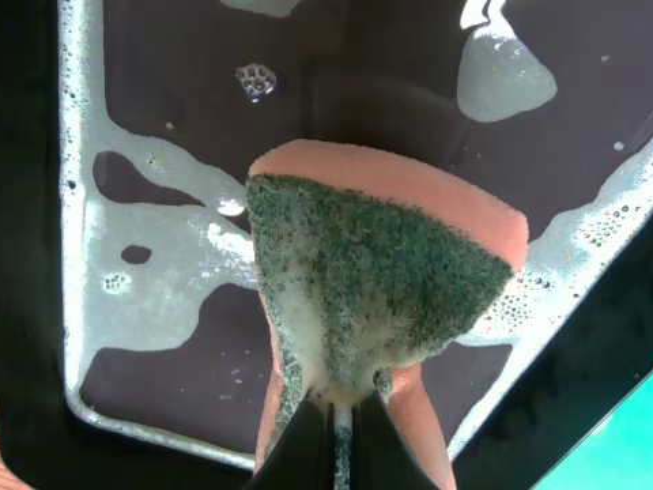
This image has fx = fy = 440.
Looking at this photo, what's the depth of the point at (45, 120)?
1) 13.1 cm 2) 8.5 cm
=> 1)
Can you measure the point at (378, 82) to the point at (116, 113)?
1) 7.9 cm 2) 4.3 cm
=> 1)
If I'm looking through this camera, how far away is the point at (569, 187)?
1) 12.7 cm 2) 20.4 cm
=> 1)
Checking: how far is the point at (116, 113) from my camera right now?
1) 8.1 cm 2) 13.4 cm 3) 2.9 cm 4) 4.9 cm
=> 2)
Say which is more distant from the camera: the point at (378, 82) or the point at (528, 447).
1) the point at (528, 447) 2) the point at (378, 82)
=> 1)
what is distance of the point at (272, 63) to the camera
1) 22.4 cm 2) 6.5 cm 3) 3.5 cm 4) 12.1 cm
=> 4)
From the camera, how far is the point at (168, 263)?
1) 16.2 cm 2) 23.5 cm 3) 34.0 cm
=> 1)
